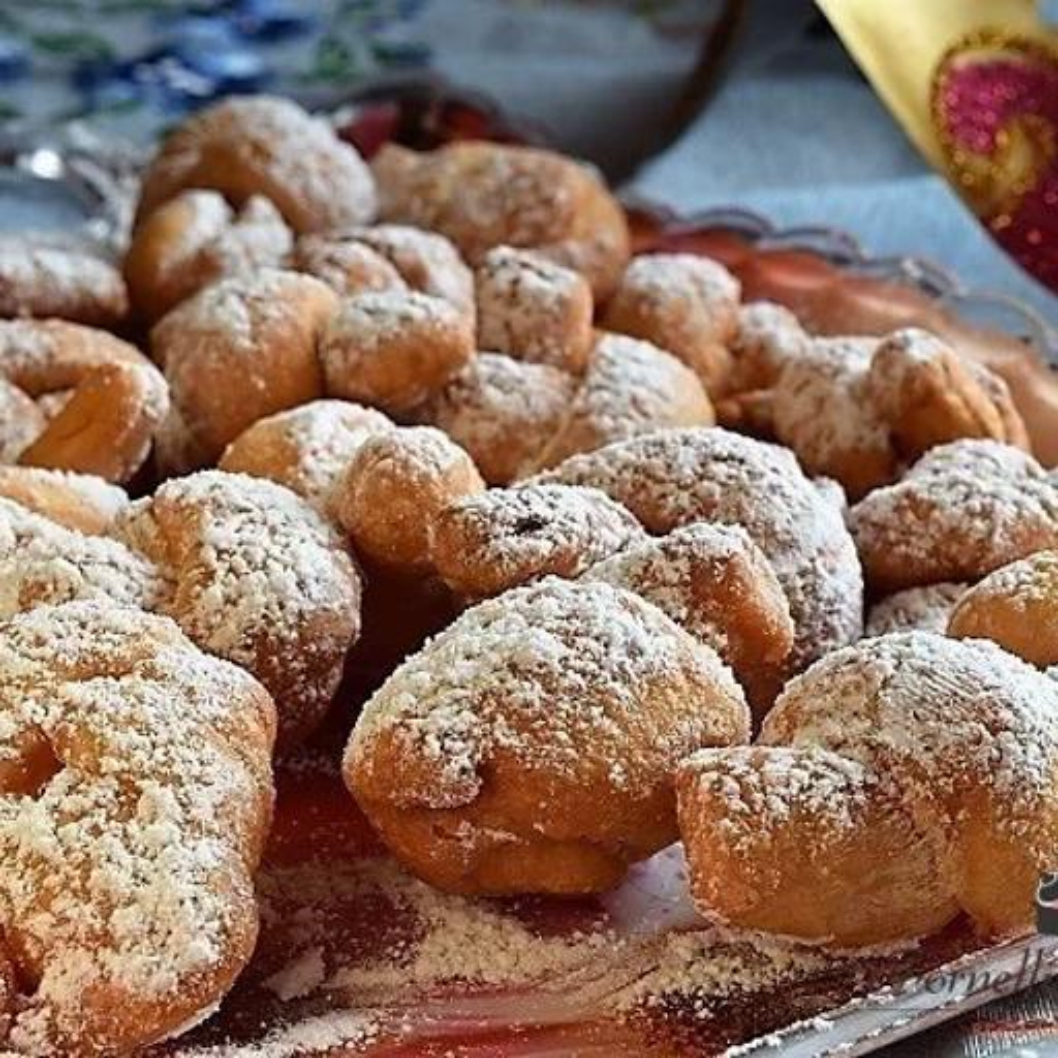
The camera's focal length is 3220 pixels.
Q1. Tell me if the round fried doughnut located at (538, 742) is wider than 1.4 in. True or false?
A1. True

Q2. What's the distance from my viewpoint to the round fried doughnut located at (538, 742)? A rough figure will do.
A2. 16 in or so.

